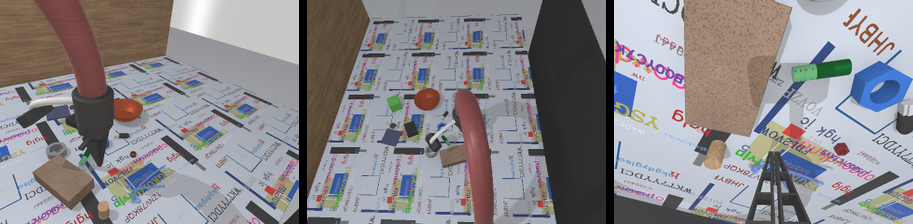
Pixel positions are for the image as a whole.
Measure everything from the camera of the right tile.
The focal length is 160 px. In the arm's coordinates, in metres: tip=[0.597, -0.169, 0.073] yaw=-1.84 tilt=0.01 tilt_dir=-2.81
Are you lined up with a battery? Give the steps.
Battery: pixel (821, 70)
Where the gripper would land: (772, 121)
Error right in the picture ≈ 0.039 m
Error up in the picture ≈ 0.069 m
Picture right, in the arm's axes = (cos(yaw), sin(yaw)) = (cos(-1.84), sin(-1.84)) = (-0.266, -0.964)
Picture up, in the arm's axes = (-sin(yaw), cos(yaw)) = (0.964, -0.266)
Move = error right × picture right + error up × picture up = 0.039 × (-0.266, -0.964) + 0.069 × (0.964, -0.266) = (0.056, -0.056) m
Goal = tip + move = (0.597, -0.169) + (0.056, -0.056) = (0.653, -0.225) m
Length of the move = √(0.056² + (-0.056)²) = 0.079 m
Lined up (within 0.02 m)? 0.079 ≥ 0.02, so no
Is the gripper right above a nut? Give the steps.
Nut: pixel (841, 147)
Where the gripper would land: (772, 121)
Error right in the picture ≈ 0.092 m
Error up in the picture ≈ -0.035 m
Picture right, in the arm's axes = (cos(yaw), sin(yaw)) = (cos(-1.84), sin(-1.84)) = (-0.266, -0.964)
Picture up, in the arm's axes = (-sin(yaw), cos(yaw)) = (0.964, -0.266)
Move = error right × picture right + error up × picture up = 0.092 × (-0.266, -0.964) + (-0.035) × (0.964, -0.266) = (-0.058, -0.079) m
Goal = tip + move = (0.597, -0.169) + (-0.058, -0.079) = (0.539, -0.248) m
Length of the move = √((-0.058)² + (-0.079)²) = 0.098 m
Lined up (within 0.02 m)? 0.098 ≥ 0.02, so no
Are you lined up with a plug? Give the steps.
Plug: pixel (905, 118)
Where the gripper would land: (772, 121)
Error right in the picture ≈ 0.141 m
Error up in the picture ≈ 0.019 m
Picture right, in the arm's axes = (cos(yaw), sin(yaw)) = (cos(-1.84), sin(-1.84)) = (-0.266, -0.964)
Picture up, in the arm's axes = (-sin(yaw), cos(yaw)) = (0.964, -0.266)
Move = error right × picture right + error up × picture up = 0.141 × (-0.266, -0.964) + 0.019 × (0.964, -0.266) = (-0.019, -0.141) m
Goal = tip + move = (0.597, -0.169) + (-0.019, -0.141) = (0.578, -0.310) m
Length of the move = √((-0.019)² + (-0.141)²) = 0.142 m
Lined up (within 0.02 m)? 0.142 ≥ 0.02, so no
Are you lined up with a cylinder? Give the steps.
Cylinder: pixel (715, 155)
Where the gripper would land: (772, 121)
Error right in the picture ≈ -0.067 m
Error up in the picture ≈ -0.034 m
Picture right, in the arm's axes = (cos(yaw), sin(yaw)) = (cos(-1.84), sin(-1.84)) = (-0.266, -0.964)
Picture up, in the arm's axes = (-sin(yaw), cos(yaw)) = (0.964, -0.266)
Move = error right × picture right + error up × picture up = -0.067 × (-0.266, -0.964) + (-0.034) × (0.964, -0.266) = (-0.015, 0.074) m
Goal = tip + move = (0.597, -0.169) + (-0.015, 0.074) = (0.582, -0.095) m
Length of the move = √((-0.015)² + 0.074²) = 0.076 m
Lined up (within 0.02 m)? 0.076 ≥ 0.02, so no
